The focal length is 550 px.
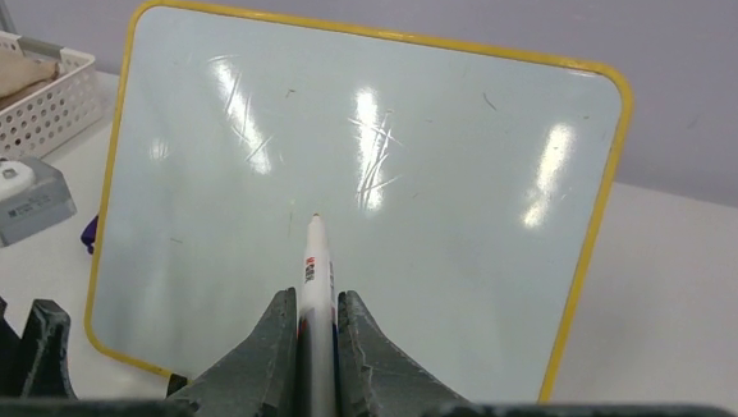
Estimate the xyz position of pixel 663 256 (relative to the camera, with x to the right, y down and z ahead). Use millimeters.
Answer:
(298, 50, 583)

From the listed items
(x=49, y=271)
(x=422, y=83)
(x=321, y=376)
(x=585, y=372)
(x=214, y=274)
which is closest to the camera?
(x=321, y=376)

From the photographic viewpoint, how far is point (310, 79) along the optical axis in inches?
14.74

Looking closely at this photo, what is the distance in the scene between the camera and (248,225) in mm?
386

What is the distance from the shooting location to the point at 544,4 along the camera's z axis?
60.6 centimetres

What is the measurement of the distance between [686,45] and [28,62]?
763 mm

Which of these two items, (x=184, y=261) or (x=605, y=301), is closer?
(x=184, y=261)

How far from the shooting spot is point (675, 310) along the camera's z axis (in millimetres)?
529

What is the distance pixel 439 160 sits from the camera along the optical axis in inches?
14.08

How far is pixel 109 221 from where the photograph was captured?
1.354 ft

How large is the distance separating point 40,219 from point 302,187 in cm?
16.7

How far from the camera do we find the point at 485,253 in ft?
1.157

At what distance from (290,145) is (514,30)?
1.188 ft

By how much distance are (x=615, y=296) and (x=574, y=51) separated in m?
0.267

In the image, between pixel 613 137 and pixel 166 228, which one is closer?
pixel 613 137

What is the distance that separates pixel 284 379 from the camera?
0.087 m

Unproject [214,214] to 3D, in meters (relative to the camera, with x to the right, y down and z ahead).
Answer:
(-0.112, 0.004, 0.392)

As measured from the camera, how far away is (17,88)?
0.620 m

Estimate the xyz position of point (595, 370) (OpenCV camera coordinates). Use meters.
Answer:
(0.189, 0.136, 0.472)

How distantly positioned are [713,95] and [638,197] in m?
0.126

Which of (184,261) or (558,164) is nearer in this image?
(558,164)

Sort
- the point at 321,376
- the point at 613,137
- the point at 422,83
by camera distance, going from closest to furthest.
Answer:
1. the point at 321,376
2. the point at 613,137
3. the point at 422,83

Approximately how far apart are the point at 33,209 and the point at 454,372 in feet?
0.859
